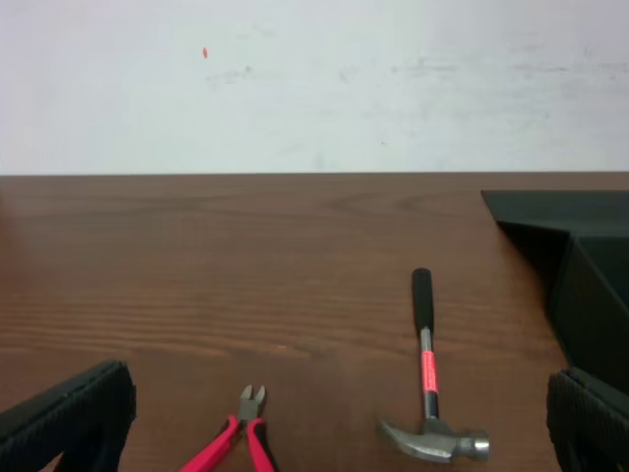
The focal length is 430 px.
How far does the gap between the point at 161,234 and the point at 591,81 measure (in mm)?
546

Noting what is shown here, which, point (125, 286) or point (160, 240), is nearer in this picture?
point (125, 286)

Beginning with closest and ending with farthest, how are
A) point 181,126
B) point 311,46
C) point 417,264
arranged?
point 417,264 → point 311,46 → point 181,126

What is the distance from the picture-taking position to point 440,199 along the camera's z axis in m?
0.525

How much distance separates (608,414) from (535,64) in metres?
0.532

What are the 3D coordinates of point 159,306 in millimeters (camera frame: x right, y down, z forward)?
(-137, 62, 387)

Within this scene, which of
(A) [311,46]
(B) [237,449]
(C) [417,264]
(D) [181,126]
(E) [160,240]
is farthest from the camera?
(D) [181,126]

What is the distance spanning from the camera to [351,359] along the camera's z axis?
1.036 ft

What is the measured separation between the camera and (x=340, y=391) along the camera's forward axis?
11.50 inches

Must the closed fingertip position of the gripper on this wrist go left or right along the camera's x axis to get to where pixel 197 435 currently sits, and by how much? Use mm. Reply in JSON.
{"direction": "left", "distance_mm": 79}

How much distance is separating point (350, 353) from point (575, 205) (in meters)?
0.347

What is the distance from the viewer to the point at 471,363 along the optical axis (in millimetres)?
303

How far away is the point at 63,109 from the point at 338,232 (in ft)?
1.428

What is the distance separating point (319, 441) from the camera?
262mm

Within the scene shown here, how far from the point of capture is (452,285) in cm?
38.1

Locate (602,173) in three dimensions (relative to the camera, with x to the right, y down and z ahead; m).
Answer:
(0.391, -0.085, 0.550)

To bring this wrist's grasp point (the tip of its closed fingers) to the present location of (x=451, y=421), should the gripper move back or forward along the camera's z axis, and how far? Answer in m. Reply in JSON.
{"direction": "forward", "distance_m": 0.169}

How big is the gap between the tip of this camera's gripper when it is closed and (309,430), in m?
0.195

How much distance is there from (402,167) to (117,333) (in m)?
0.406

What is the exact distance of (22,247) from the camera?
19.47 inches

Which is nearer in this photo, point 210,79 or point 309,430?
point 309,430

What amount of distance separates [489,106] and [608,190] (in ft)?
0.597

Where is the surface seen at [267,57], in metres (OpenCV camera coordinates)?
(-0.057, -0.223, 0.535)

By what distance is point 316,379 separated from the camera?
0.303 m

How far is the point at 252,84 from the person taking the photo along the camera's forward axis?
55.6 centimetres

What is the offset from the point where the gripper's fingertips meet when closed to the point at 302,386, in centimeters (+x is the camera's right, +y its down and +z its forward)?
(-1.4, 7.1, 20.3)
